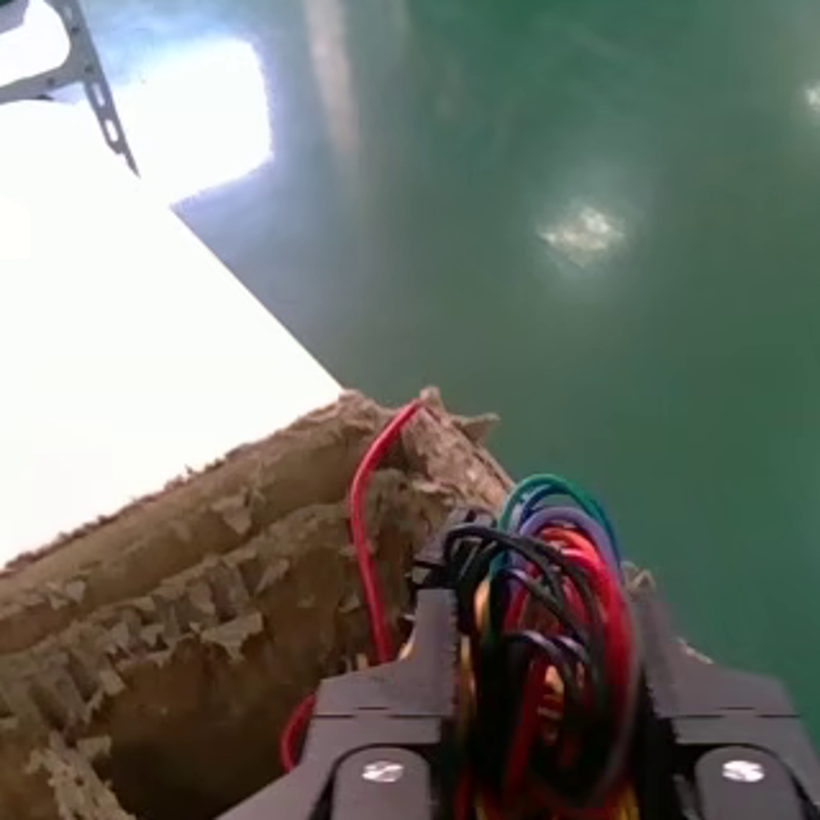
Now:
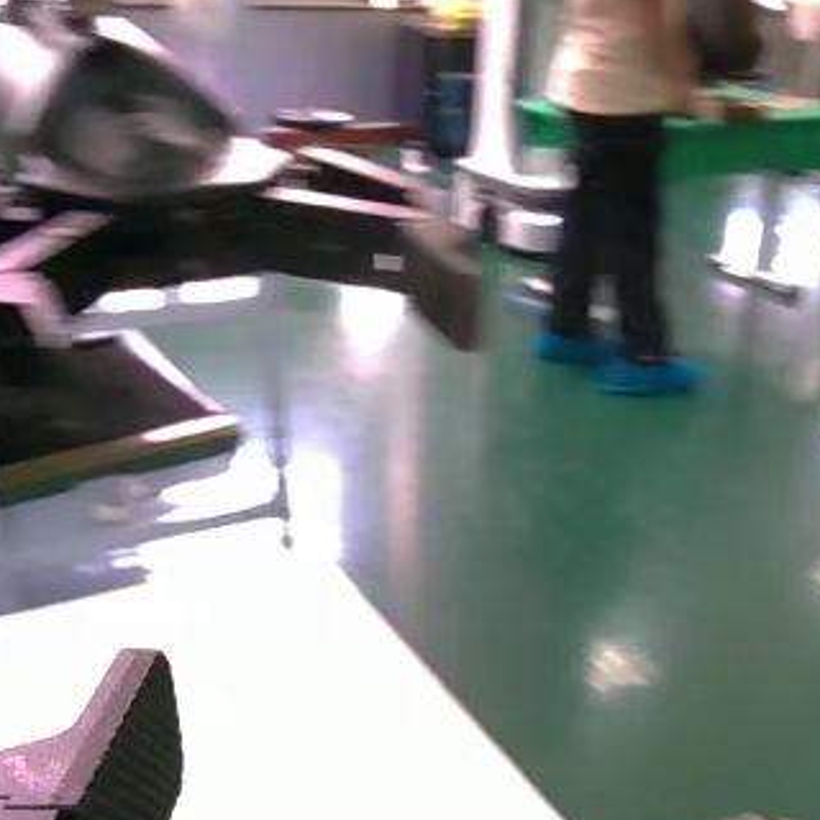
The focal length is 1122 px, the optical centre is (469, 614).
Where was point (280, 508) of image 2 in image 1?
[82, 68]
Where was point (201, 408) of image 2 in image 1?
out of view
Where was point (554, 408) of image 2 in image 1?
out of view
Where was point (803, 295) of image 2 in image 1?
out of view
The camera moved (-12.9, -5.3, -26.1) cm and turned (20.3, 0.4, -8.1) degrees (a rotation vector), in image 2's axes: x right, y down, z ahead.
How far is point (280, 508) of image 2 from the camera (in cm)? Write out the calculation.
Match in image 1: (82, 68)
Lens distortion: small
Corrected for the turn = (82, 68) rotated by (-20.3, -0.4, 8.1) degrees = (160, 458)
Shift in x = 160 - 280 = -120 px
Pixels from centre = 160 - 469 = -309 px
Depth = (focal length * move right - pixels from centre * move ahead) / shift = (1122 * (-12.9) - (-309) * (-26.1)) / (-120) = (-14473.8 - 8064.9) / (-120) = -22538.7 / (-120) = 187.8 cm
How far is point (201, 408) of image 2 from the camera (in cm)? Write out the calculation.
Match in image 1: out of view, so can't triangulate
Depth: about 199.5 cm
